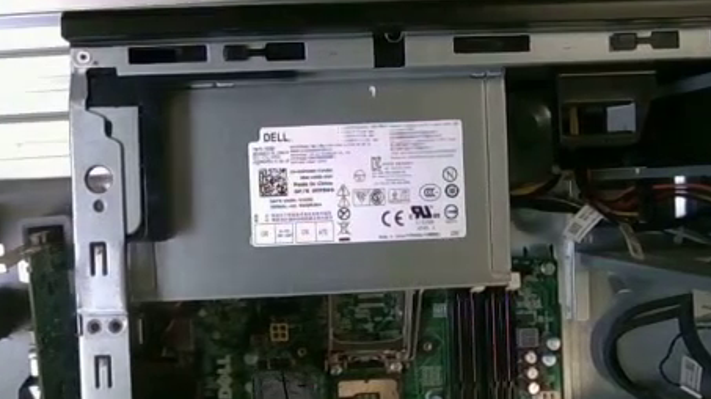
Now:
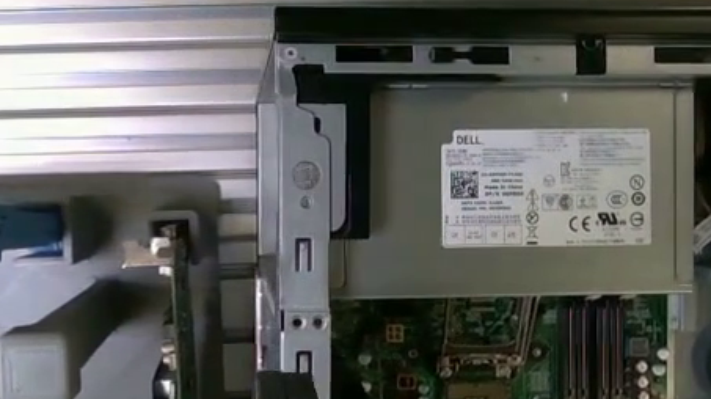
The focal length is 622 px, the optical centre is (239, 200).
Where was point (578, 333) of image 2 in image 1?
[467, 326]
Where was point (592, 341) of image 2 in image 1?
[482, 334]
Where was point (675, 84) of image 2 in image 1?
[485, 73]
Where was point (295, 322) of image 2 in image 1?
[93, 326]
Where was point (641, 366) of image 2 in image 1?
[530, 357]
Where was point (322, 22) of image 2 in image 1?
[114, 25]
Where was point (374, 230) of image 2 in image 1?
[179, 231]
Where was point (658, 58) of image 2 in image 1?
[457, 48]
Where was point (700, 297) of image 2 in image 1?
[592, 286]
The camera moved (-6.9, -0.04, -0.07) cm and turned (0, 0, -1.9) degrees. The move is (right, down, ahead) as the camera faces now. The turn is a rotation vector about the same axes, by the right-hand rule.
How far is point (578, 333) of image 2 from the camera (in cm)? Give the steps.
In image 1: (467, 326)
Lens distortion: small
With the camera's turn undone = (467, 326) rotated by (0, 0, 1.9) degrees = (463, 333)
Parallax in x = 463 - 578 = -115 px
Pixels from centre = 463 - 239 = 224 px
Depth = (focal length * move right - pixels from centre * move ahead) / parallax = (622 * (-6.9) - 224 * (-0.07)) / (-115) = (-4291.8 - (-15.68)) / (-115) = -4276.12 / (-115) = 37.2 cm
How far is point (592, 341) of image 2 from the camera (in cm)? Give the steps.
In image 1: (482, 334)
Lens distortion: small
With the camera's turn undone = (482, 334) rotated by (0, 0, 1.9) degrees = (477, 342)
Parallax in x = 477 - 592 = -115 px
Pixels from centre = 477 - 239 = 238 px
Depth = (focal length * move right - pixels from centre * move ahead) / parallax = (622 * (-6.9) - 238 * (-0.07)) / (-115) = (-4291.8 - (-16.66)) / (-115) = -4275.14 / (-115) = 37.2 cm
